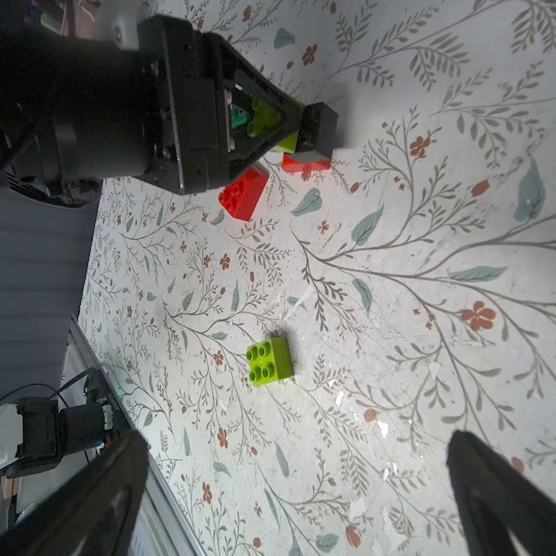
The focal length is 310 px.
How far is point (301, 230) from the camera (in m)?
0.270
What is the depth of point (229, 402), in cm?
31.7
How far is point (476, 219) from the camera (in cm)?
18.2
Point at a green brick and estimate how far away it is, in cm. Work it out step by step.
Position in the image: (270, 354)
Edge pixels: (249, 365), (290, 356)
Size in pixels = sqrt((290 - 249)^2 + (365 - 356)^2) = 42 px
Physical size ≈ 3.6 cm
Distance = focal length * physical size / size in pixels = 310 * 3.6 / 42 = 26.6 cm
